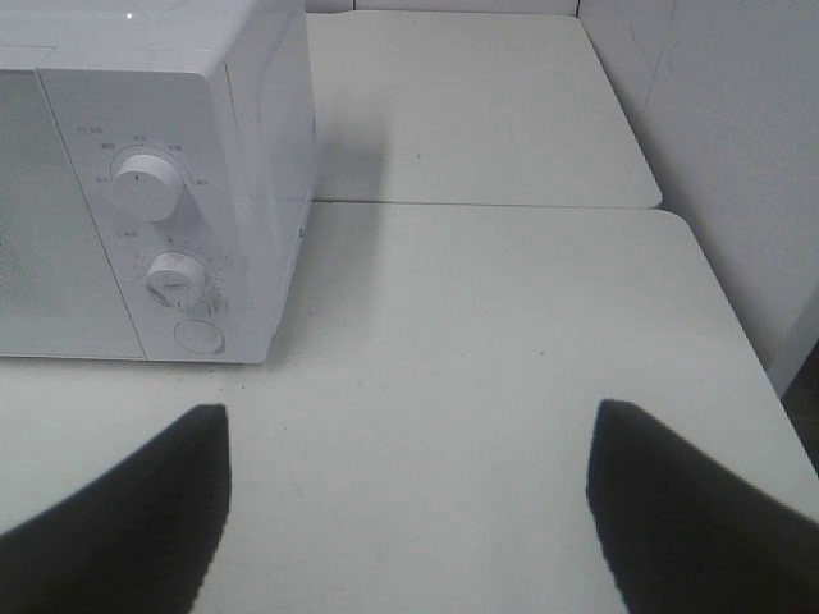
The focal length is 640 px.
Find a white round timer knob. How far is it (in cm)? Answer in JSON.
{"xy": [177, 282], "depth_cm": 42.2}
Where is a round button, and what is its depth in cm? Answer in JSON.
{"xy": [149, 186], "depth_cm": 37.3}
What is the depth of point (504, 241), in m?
0.641
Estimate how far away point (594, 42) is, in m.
1.015
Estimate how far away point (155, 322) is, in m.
0.472
